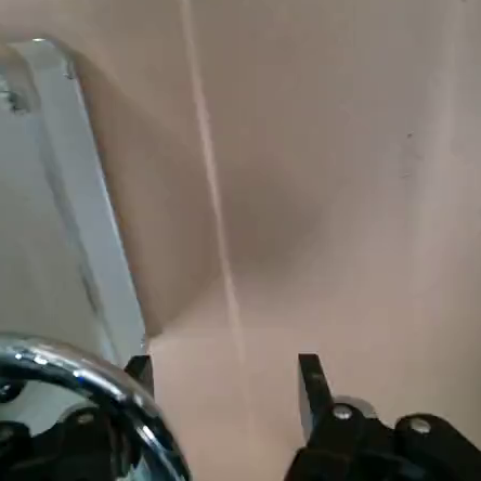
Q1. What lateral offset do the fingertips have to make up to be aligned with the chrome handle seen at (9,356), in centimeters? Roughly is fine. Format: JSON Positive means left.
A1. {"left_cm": 5}

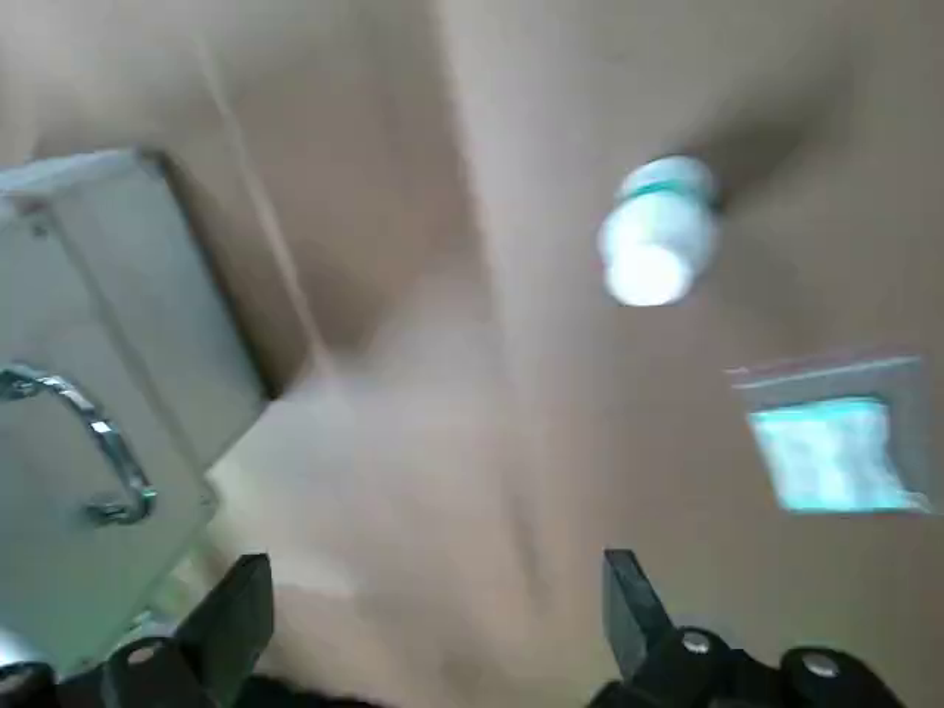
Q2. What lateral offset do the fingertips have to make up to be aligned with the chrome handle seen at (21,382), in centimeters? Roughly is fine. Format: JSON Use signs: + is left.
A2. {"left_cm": 27}

